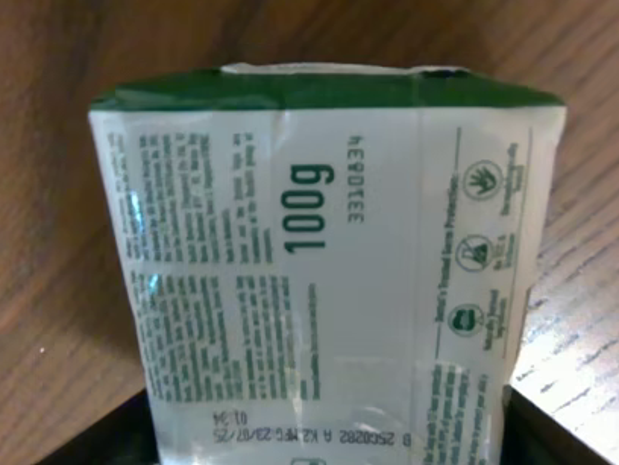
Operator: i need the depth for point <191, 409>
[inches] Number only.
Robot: 2.7
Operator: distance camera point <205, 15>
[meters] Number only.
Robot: 0.078
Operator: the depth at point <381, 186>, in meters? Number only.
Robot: 0.056
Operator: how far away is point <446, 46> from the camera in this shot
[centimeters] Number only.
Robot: 7.6
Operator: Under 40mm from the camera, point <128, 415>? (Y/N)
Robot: N
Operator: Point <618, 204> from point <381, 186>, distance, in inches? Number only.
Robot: 2.0
